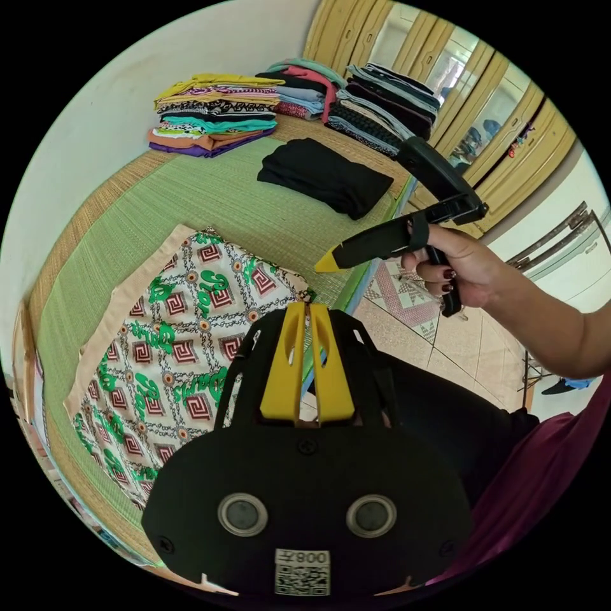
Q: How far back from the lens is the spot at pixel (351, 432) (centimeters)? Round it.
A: The camera is 5 cm from the spot at pixel (351, 432).
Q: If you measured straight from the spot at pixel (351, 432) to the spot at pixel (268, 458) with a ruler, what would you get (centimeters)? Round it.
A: Around 3 cm, point to point.
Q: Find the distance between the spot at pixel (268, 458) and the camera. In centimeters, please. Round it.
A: I'd estimate 4 cm.
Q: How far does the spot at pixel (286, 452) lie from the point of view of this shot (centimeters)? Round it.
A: About 5 cm from the camera.
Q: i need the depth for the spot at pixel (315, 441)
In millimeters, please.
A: 48 mm or so.
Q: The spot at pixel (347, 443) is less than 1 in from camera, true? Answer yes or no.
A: no
